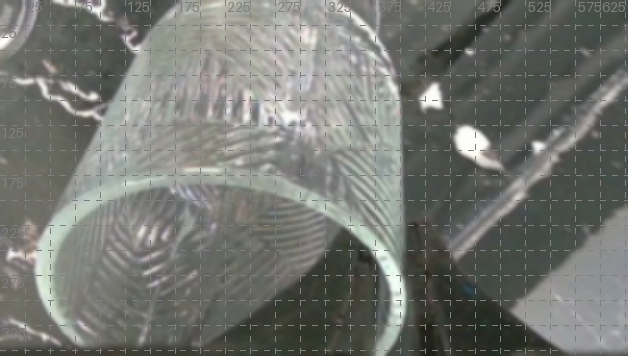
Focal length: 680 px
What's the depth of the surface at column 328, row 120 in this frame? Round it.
The surface at column 328, row 120 sits about 0.14 m away.
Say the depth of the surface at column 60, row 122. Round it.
0.28 m, roughly.
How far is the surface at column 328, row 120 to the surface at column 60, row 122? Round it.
My estimate is 0.17 m.
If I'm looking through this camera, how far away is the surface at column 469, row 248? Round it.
Depth: 0.32 m.
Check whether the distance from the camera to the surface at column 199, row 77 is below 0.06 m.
No.
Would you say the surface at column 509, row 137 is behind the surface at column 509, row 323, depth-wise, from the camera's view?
Yes.
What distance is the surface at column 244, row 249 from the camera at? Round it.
The depth is 0.17 m.
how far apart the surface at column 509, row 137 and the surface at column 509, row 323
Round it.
I'd say 0.22 m.
